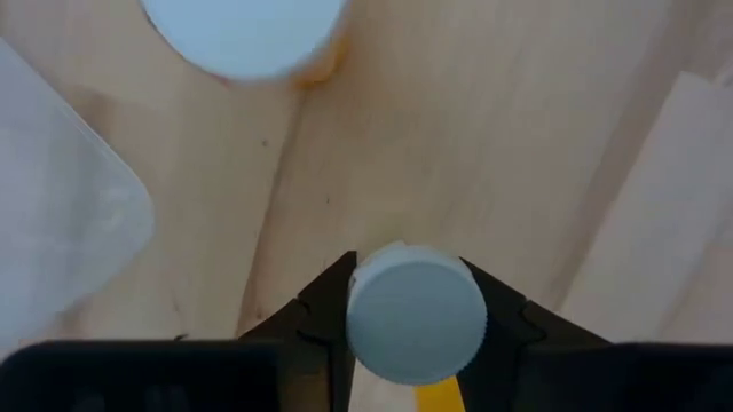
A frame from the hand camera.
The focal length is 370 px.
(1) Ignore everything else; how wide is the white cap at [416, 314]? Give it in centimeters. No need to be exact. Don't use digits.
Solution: three centimetres
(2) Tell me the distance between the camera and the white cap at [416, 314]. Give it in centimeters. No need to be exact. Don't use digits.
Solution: seven centimetres
